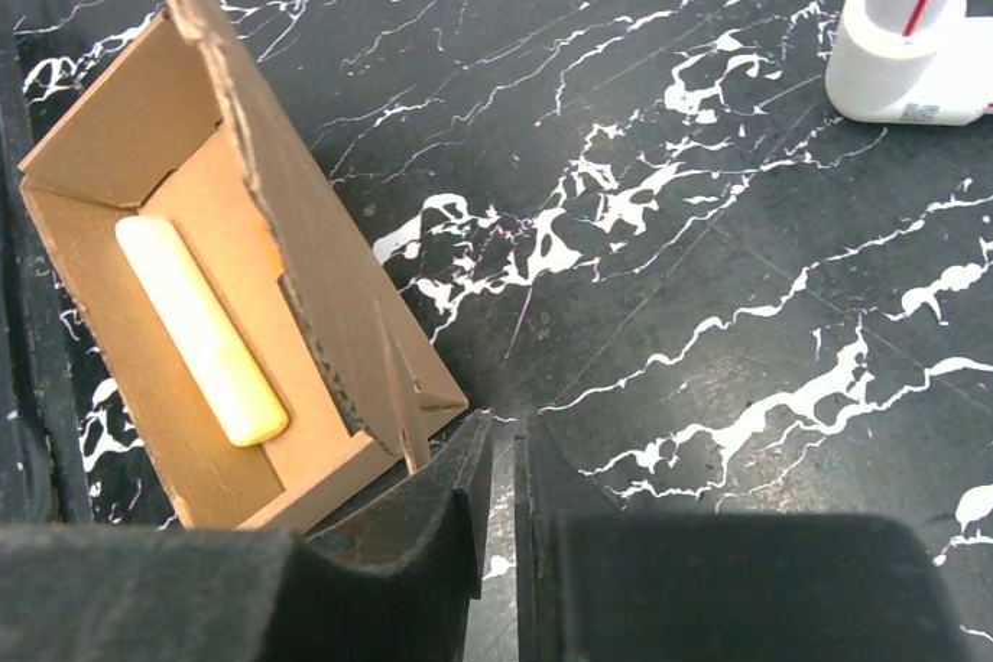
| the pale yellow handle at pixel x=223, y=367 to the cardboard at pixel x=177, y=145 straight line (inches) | 4.0 |
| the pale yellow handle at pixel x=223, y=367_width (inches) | 0.9 |
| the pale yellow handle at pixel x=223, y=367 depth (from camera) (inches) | 10.1 |
